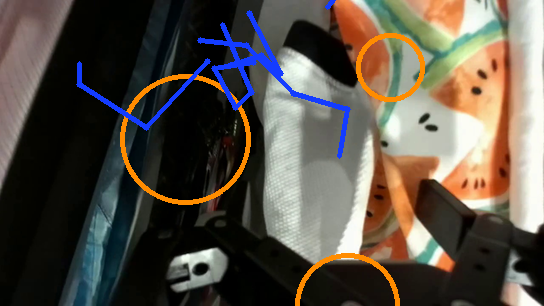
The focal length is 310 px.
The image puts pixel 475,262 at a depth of 8.6 cm.
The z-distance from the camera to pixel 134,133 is 25.4 cm.
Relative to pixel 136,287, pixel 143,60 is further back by 18.4 cm.
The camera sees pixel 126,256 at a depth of 22.6 cm.
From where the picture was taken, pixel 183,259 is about 10.7 cm away.
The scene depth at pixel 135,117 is 25.7 cm.
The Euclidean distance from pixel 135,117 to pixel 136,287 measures 20.0 cm.
